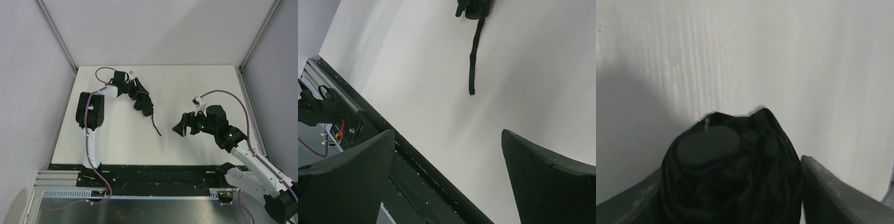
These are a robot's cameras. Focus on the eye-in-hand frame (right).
Operator: Need to know: does aligning with the small round cap seen at [709, 145] require a leftward move of the jaws? Return a boolean.
Robot: true
Operator: my fingertips and the umbrella seen at [727, 186], less than 3 centimetres apart? Return a boolean.
Robot: false
Operator: What's the camera depth reading for the small round cap seen at [709, 145]? In cm, please. Roughly is fine. Tell me briefly.
Robot: Around 12 centimetres.
